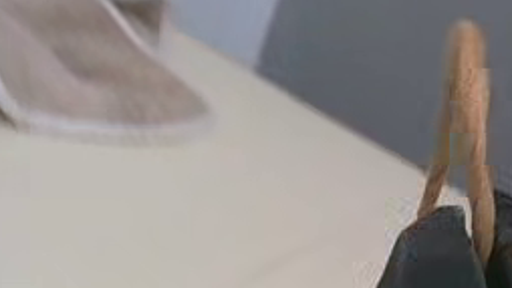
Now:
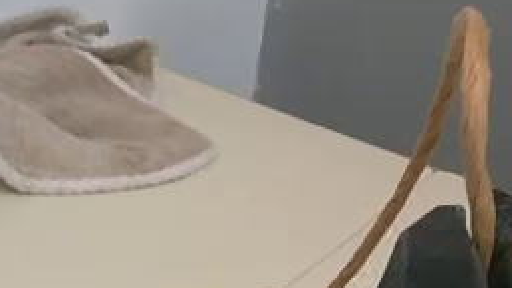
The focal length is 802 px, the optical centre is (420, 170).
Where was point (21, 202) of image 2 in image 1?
[14, 133]
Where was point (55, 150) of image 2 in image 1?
[56, 87]
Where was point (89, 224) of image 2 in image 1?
[81, 168]
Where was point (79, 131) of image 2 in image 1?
[81, 73]
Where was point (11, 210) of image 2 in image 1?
[2, 139]
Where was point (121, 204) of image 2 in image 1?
[115, 153]
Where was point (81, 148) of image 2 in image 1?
[82, 90]
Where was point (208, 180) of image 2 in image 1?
[204, 145]
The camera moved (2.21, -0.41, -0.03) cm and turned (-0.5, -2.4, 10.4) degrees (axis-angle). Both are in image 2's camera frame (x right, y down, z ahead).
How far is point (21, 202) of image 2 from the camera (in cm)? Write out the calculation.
Same point in image 1: (14, 133)
Lens distortion: small
Without the rotation = (14, 133) rotated by (0.5, 2.4, -10.4) degrees = (55, 196)
Parallax in x = 55 - 21 = 34 px
Pixels from centre = 55 - 420 = -365 px
Depth = (focal length * move right - pixels from centre * move ahead) / parallax = (802 * 2.21 - (-365) * (-0.03)) / 34 = (1772.42 - 10.95) / 34 = 1761.47 / 34 = 51.8 cm
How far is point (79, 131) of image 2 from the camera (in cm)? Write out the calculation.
Same point in image 1: (81, 73)
Lens distortion: small
Without the rotation = (81, 73) rotated by (0.5, 2.4, -10.4) degrees = (107, 126)
Parallax in x = 107 - 79 = 28 px
Pixels from centre = 107 - 420 = -313 px
Depth = (focal length * move right - pixels from centre * move ahead) / parallax = (802 * 2.21 - (-313) * (-0.03)) / 28 = (1772.42 - 9.39) / 28 = 1763.03 / 28 = 63.0 cm
